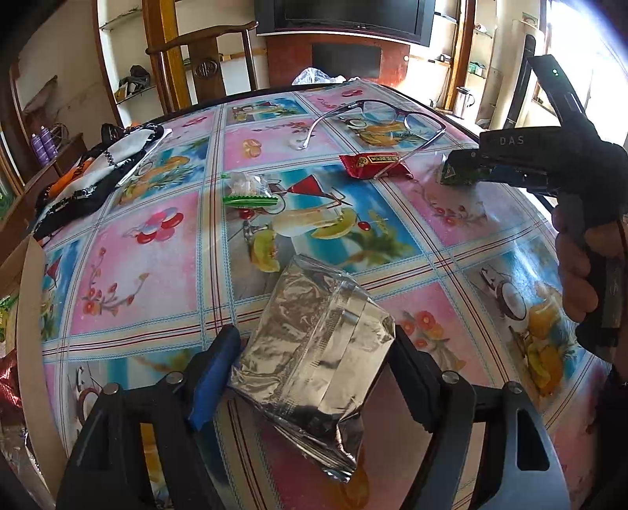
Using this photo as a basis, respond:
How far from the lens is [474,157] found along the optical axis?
0.543 feet

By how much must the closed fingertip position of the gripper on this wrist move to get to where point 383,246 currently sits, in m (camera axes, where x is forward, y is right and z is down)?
(0.029, 0.049, -0.047)

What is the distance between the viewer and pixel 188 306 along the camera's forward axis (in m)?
0.132

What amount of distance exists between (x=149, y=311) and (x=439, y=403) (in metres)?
0.163

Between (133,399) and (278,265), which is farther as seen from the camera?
(278,265)

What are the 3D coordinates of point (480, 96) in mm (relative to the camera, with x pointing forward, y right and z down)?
(1487, 1630, -1630)

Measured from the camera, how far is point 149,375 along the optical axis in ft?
0.344

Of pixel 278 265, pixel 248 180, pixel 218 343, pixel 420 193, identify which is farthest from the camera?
pixel 420 193

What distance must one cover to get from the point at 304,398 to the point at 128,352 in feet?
0.383

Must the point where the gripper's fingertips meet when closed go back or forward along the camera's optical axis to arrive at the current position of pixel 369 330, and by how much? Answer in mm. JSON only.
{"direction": "back", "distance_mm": 31}

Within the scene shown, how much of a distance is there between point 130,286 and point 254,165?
16.1 centimetres

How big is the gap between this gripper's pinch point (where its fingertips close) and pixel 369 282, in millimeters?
44

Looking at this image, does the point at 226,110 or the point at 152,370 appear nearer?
the point at 152,370

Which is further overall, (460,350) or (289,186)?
(289,186)

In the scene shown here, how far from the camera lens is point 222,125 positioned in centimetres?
30.6

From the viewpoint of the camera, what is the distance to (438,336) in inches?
4.75

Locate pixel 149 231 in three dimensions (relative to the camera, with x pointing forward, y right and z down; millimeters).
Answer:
(172, -140, -28)

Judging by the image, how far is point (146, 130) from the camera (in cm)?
25.0

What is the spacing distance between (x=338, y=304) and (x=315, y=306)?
10mm

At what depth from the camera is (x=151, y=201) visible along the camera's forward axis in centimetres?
19.7

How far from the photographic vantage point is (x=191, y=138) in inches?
11.41

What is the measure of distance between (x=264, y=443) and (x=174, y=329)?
0.082 meters

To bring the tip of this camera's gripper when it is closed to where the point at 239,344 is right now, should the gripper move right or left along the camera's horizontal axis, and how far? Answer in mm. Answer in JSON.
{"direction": "left", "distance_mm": 35}

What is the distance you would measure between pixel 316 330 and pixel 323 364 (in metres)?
0.015

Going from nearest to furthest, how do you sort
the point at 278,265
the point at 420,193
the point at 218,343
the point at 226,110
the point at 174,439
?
the point at 174,439 < the point at 218,343 < the point at 278,265 < the point at 420,193 < the point at 226,110

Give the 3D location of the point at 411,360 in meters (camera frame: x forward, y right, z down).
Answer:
(0.084, 0.038, 0.038)

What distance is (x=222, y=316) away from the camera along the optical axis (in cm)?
12.9
